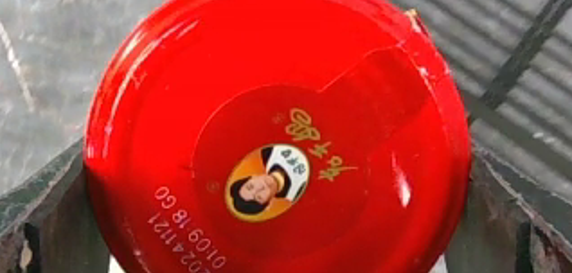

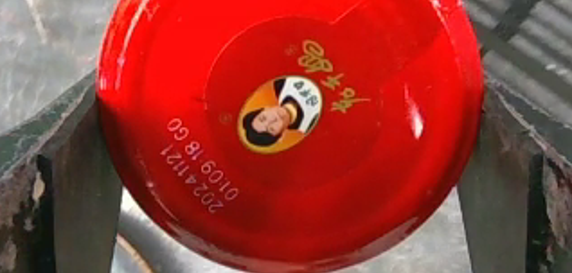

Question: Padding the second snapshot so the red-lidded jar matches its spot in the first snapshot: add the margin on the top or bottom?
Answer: Top.

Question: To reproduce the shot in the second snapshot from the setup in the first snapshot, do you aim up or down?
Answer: Down.

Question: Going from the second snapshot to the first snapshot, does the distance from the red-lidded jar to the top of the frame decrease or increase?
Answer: Increase.

